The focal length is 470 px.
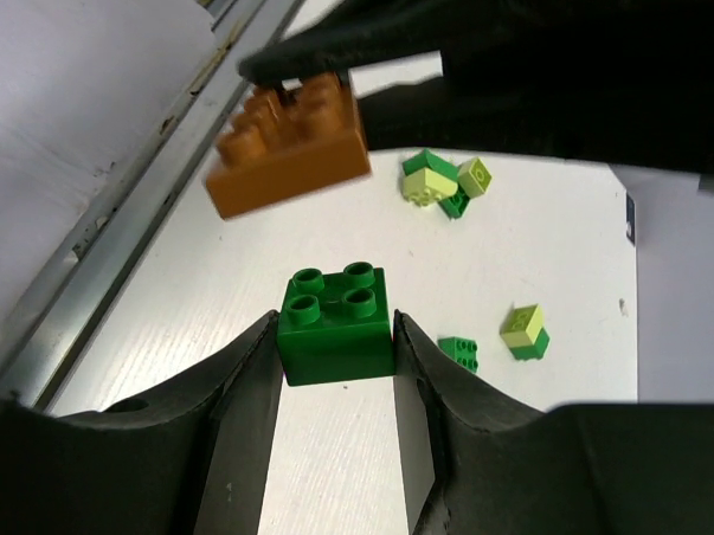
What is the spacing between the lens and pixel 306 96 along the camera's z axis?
0.344ft

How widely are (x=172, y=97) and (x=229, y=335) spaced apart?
171 millimetres

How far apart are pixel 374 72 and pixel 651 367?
60.8 centimetres

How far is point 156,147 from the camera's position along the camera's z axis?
0.324 m

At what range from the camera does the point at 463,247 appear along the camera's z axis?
1.653 ft

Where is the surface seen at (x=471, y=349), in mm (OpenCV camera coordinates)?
(109, 78, 439)

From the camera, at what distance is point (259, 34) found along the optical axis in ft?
1.337

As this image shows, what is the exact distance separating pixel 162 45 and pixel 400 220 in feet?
0.806

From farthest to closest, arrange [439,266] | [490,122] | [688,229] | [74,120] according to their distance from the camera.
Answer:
[688,229], [439,266], [74,120], [490,122]

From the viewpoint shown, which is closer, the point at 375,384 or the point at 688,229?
the point at 375,384

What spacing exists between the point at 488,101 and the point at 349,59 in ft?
0.119

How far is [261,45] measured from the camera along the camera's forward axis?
404 mm

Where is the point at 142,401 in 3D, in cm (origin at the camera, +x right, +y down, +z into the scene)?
(-3.6, 2.2, 7.7)

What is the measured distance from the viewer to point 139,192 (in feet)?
0.994

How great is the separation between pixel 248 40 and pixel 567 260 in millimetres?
503

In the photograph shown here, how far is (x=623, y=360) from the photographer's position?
694 mm

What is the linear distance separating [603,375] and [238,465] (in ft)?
2.217

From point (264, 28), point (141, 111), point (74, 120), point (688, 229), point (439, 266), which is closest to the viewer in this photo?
point (74, 120)

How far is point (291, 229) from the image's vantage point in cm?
36.7

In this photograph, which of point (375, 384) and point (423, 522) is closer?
point (423, 522)

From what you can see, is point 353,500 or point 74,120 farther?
point 353,500

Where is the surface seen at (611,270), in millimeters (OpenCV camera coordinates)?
(412, 5, 745)

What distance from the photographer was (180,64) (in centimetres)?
33.4
